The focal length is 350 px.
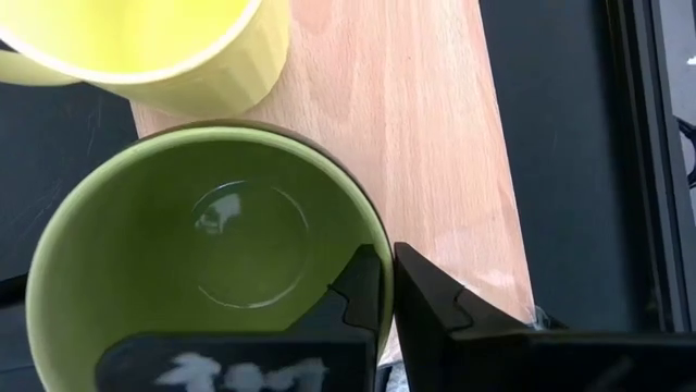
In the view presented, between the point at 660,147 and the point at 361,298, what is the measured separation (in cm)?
27.5

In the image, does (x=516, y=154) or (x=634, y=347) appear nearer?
(x=634, y=347)

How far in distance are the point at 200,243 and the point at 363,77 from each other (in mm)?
111

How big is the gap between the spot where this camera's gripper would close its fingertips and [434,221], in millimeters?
85

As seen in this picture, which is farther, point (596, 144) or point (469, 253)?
point (596, 144)

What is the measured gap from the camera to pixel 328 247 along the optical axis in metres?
0.140

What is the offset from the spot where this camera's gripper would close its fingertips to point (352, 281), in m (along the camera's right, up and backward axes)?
(-0.010, 0.000, 0.032)

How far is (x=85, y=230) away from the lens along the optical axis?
0.093m

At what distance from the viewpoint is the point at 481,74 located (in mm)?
184

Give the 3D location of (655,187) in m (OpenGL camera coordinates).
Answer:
(0.207, 0.007, -0.240)

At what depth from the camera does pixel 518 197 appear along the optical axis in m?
0.233

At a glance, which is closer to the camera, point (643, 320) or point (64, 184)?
point (64, 184)

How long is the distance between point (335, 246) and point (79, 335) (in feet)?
0.268

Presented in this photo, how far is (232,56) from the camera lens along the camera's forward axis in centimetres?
9.8

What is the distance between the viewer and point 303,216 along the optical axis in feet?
0.478

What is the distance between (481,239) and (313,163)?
13.4 centimetres

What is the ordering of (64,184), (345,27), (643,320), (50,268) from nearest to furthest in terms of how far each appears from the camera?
1. (50,268)
2. (345,27)
3. (64,184)
4. (643,320)

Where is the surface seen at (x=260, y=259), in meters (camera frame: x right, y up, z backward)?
(-0.037, -0.026, -0.147)

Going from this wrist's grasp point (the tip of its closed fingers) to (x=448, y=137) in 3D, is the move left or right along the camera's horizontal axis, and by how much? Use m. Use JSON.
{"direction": "right", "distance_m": 0.041}

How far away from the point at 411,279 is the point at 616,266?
0.236 m

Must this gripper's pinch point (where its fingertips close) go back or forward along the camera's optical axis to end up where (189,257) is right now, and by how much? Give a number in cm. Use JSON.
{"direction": "forward", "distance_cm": 3.1}

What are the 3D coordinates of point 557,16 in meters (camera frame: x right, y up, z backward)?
(0.136, 0.118, -0.231)

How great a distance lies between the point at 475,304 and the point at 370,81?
140mm

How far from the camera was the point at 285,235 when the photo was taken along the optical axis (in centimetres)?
14.8

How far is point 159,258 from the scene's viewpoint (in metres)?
0.129

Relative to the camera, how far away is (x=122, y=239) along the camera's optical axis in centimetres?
11.1

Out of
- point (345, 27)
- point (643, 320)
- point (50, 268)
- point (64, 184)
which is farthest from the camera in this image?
point (643, 320)
